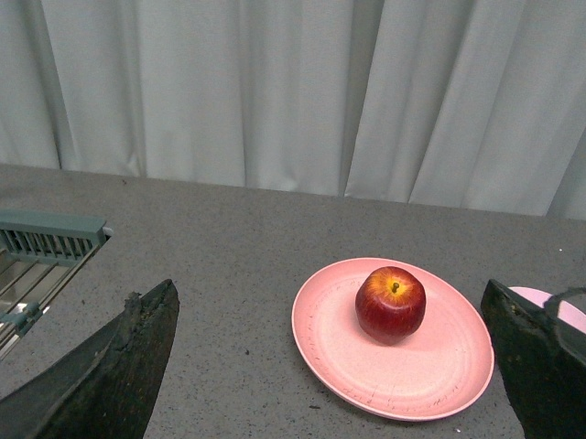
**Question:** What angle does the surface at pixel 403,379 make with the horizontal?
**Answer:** ~3°

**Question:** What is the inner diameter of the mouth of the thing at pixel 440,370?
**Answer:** ~21.9 cm

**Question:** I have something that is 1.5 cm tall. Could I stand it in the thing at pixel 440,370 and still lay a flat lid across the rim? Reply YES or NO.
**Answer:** YES

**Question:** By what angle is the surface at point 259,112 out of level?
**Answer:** ~87°

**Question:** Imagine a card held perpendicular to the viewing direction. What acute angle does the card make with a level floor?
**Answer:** ~57°

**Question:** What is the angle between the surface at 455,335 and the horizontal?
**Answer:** ~21°

